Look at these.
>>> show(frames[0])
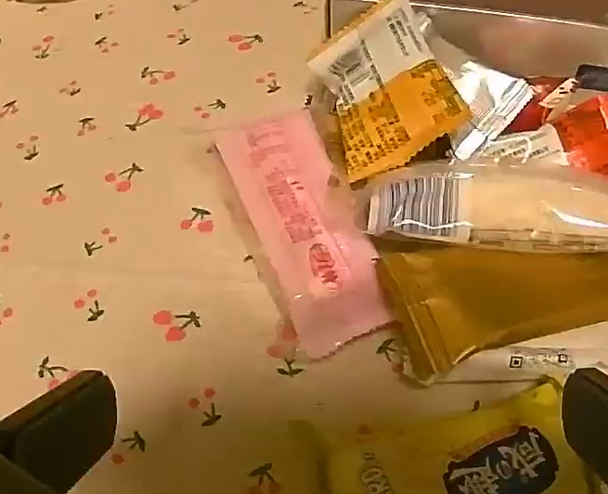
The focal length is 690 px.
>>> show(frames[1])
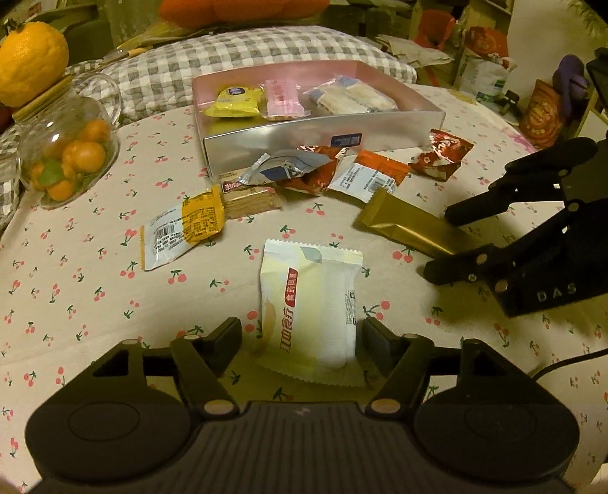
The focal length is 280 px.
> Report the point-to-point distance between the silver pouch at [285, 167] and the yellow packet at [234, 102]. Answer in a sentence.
In the real scene, the silver pouch at [285, 167] and the yellow packet at [234, 102] are separated by 168 millimetres, point to point.
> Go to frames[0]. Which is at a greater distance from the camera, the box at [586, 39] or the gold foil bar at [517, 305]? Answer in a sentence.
Of the box at [586, 39] and the gold foil bar at [517, 305], the more remote from the camera is the box.
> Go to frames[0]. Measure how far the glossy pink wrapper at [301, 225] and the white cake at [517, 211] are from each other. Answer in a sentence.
Taking depth into account, the glossy pink wrapper at [301, 225] and the white cake at [517, 211] are 72 millimetres apart.
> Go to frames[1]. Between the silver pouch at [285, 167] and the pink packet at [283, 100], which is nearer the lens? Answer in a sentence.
From the camera's viewpoint, the closer of the pink packet at [283, 100] and the silver pouch at [285, 167] is the silver pouch.
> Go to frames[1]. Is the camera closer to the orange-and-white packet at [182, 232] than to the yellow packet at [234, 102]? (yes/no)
Yes.
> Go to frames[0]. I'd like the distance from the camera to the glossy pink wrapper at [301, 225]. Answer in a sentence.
Along the camera's viewing axis, the glossy pink wrapper at [301, 225] is 232 millimetres out.
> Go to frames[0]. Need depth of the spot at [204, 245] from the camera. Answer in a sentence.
The camera is separated from the spot at [204, 245] by 264 millimetres.
